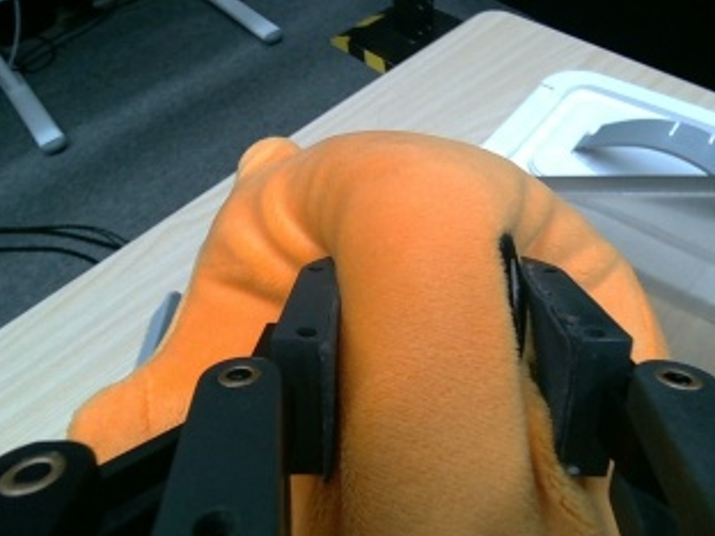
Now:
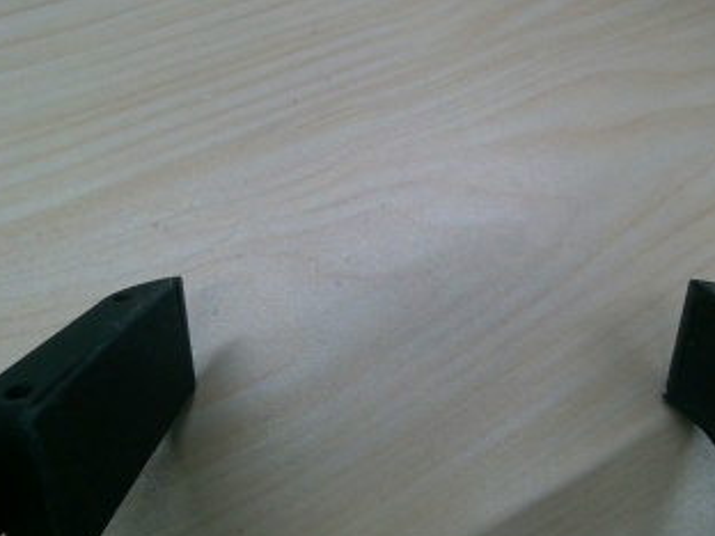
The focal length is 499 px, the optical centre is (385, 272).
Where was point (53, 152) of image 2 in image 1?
out of view
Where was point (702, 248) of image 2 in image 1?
out of view
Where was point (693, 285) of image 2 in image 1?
on the gripper
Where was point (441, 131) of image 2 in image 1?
out of view
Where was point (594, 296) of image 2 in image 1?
out of view
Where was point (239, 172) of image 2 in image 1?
out of view
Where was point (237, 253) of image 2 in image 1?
out of view
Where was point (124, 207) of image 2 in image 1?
out of view
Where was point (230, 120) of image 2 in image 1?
out of view
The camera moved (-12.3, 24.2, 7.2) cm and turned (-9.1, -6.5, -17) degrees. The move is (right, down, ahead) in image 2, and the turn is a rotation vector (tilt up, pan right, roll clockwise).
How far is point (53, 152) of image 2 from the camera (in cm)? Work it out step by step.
Match in image 1: out of view, so can't triangulate
Depth by eye: about 12.5 cm
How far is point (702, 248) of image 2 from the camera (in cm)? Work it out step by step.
Match in image 1: out of view, so can't triangulate
Depth by eye: about 11.0 cm
